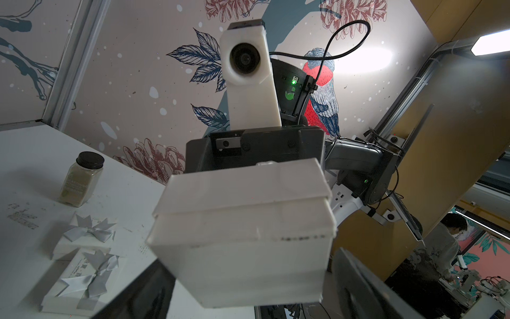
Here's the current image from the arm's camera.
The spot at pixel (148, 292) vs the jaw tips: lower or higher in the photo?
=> Lower.
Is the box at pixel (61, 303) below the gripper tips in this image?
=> Yes.
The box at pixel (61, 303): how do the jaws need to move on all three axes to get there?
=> 26.0cm left, 18.8cm down, 6.9cm forward.
